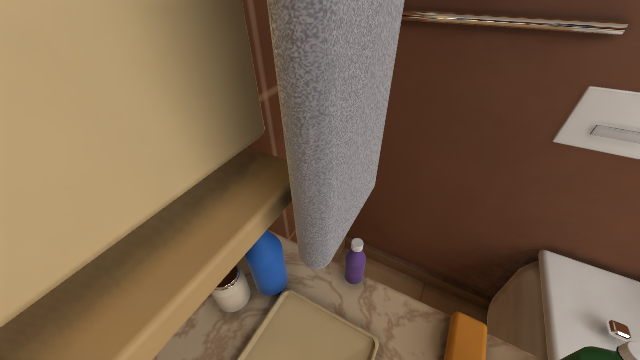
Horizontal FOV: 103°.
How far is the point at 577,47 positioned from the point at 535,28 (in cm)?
12.3

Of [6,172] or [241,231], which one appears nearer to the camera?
[6,172]

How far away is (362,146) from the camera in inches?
12.54

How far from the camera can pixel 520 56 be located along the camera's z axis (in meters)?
0.743

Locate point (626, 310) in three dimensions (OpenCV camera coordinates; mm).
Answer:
(1010, 430, 850)

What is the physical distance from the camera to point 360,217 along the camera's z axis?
150.0cm

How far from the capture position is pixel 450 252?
1.315 m

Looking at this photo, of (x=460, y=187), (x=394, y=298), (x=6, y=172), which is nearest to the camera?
(x=6, y=172)

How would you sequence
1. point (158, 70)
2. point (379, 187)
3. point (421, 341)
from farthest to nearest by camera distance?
point (379, 187)
point (421, 341)
point (158, 70)

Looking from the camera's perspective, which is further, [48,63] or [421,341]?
[421,341]

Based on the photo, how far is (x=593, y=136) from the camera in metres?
0.765

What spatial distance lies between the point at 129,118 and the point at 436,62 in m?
0.905

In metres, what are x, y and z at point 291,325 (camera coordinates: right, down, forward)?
(-0.057, 0.291, 0.516)

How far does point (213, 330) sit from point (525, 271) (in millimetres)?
1215

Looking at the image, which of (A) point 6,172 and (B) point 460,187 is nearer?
(A) point 6,172

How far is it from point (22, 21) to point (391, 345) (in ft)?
2.031

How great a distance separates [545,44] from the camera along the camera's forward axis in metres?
0.704

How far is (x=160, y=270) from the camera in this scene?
264mm

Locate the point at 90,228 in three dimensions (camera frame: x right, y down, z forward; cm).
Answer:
(-19.6, 4.1, 22.0)

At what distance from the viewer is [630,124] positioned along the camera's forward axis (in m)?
0.711

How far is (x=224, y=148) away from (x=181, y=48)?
120mm

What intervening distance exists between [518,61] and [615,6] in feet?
0.645

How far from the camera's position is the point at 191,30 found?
0.245 meters
